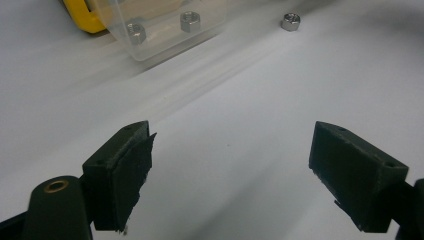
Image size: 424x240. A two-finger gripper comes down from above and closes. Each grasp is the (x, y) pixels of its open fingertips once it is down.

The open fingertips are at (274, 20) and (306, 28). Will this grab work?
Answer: Yes

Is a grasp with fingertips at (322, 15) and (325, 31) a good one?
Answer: No

